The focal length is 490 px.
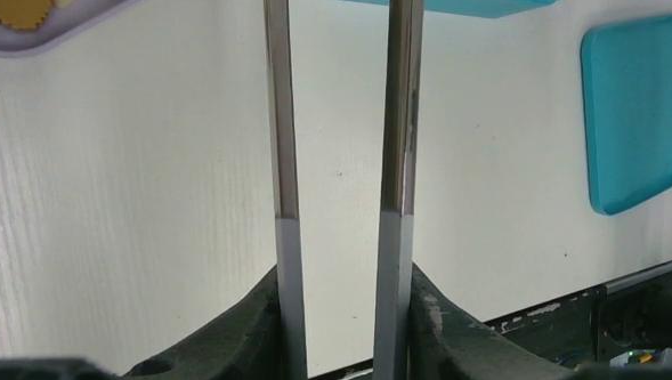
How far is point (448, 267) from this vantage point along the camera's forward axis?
403 mm

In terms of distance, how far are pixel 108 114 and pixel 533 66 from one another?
34.0cm

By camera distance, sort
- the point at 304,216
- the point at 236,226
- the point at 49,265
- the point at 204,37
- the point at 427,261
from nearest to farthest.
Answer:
1. the point at 49,265
2. the point at 204,37
3. the point at 236,226
4. the point at 304,216
5. the point at 427,261

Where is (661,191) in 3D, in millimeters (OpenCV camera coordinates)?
(361, 1, 531)

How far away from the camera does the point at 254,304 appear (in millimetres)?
103

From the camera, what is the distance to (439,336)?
84 millimetres

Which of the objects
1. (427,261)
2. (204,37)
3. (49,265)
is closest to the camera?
(49,265)

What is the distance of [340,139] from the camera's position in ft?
1.12

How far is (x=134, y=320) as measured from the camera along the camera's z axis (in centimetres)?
28.8

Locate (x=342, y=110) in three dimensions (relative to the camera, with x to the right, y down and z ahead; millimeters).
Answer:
(5, -55, 340)

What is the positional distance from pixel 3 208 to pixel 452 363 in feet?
0.85

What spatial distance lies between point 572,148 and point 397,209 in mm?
422

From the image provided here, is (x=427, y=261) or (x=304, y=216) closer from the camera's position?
(x=304, y=216)

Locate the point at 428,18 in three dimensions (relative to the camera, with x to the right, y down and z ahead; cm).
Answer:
(6.9, -12.7, 36.7)

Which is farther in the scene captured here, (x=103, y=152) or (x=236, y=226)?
(x=236, y=226)

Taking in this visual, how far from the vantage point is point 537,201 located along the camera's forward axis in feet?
1.47

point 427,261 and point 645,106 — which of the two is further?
point 645,106

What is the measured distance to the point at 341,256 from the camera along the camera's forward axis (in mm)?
351

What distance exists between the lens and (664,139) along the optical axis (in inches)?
20.94

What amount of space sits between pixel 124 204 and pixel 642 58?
0.51 m

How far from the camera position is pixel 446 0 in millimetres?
339

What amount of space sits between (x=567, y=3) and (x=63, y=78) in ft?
1.34

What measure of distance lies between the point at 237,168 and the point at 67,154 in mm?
92
